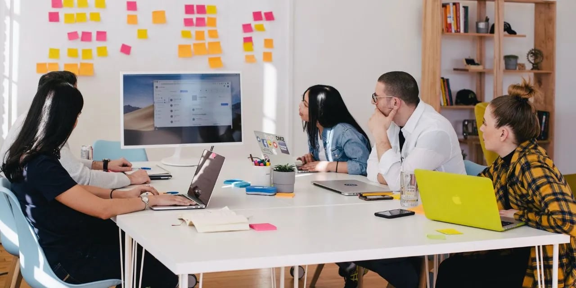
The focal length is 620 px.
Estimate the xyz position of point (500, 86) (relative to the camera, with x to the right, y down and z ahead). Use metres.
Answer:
(1.76, -0.48, 5.09)

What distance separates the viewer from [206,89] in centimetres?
330

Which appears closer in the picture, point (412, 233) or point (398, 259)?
point (412, 233)

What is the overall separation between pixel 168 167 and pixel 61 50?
1.68 meters

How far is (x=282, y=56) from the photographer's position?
490 cm

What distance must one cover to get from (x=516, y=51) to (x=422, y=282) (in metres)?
3.91

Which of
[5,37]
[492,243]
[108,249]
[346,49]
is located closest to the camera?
[492,243]

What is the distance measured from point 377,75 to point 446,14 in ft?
2.45

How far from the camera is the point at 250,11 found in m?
4.79

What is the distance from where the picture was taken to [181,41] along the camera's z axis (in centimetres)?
464

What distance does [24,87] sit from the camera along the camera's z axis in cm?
432

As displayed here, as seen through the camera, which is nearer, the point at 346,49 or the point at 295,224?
the point at 295,224

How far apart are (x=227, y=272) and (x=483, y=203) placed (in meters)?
2.02

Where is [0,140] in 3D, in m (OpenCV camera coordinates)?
(-2.03, -0.03, 4.33)

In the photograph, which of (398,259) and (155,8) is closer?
(398,259)

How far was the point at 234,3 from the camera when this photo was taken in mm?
4742

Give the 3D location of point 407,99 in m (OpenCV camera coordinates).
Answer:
(0.53, -0.20, 2.70)

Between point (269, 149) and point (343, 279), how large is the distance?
0.95 meters

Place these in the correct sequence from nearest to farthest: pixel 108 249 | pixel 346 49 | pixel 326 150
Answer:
pixel 108 249
pixel 326 150
pixel 346 49

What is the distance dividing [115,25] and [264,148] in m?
2.06

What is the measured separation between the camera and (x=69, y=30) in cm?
440

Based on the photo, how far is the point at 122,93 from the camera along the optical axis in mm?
3164

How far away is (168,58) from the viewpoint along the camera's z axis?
4609mm
